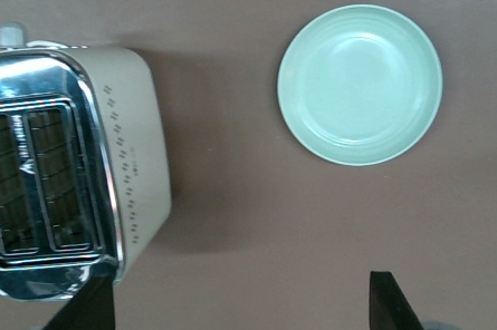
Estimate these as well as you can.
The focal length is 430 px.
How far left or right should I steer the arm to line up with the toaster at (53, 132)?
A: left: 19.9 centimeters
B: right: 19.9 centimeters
A
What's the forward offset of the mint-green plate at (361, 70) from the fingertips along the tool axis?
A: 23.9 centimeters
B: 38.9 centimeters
B
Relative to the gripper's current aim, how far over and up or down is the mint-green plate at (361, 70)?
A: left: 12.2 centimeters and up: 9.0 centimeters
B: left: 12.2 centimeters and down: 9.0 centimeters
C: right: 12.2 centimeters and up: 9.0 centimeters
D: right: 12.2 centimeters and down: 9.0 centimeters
C
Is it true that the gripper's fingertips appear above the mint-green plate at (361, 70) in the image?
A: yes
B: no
B
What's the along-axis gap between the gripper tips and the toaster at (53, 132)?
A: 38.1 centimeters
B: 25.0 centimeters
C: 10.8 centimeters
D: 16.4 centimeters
B
